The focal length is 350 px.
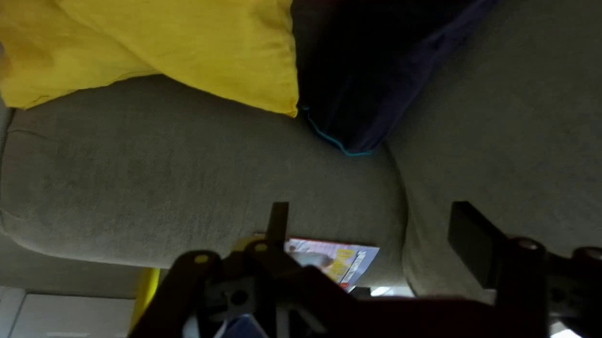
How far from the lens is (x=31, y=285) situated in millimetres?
2142

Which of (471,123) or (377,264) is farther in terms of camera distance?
(377,264)

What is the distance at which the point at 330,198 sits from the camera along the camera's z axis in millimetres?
582

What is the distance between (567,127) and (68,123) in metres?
0.63

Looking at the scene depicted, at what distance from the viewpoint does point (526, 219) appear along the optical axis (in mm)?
474

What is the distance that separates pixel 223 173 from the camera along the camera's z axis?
0.53 m

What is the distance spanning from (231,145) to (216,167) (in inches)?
1.56

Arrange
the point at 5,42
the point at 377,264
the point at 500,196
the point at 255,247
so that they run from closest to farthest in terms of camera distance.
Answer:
the point at 255,247, the point at 5,42, the point at 500,196, the point at 377,264

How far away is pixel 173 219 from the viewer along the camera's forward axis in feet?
1.71

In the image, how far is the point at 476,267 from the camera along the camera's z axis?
139 mm

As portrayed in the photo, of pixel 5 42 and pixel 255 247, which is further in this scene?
pixel 5 42

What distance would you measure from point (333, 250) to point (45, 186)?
1.418 ft

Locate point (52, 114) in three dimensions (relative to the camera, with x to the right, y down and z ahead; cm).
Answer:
(-32.1, -7.1, 46.5)

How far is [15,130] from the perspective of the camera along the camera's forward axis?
1.527 feet

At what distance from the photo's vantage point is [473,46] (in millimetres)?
498

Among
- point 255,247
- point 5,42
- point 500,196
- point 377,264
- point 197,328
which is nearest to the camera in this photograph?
point 197,328

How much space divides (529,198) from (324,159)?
0.965ft

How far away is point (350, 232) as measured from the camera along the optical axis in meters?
0.60

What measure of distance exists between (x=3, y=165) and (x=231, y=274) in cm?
51.7

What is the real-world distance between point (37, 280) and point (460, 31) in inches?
100.19

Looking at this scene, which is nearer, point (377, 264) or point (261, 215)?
point (261, 215)

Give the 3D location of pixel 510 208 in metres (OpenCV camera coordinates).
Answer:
(0.291, 0.055, 0.489)

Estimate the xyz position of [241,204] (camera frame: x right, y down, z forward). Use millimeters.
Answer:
(-91, 54, 539)
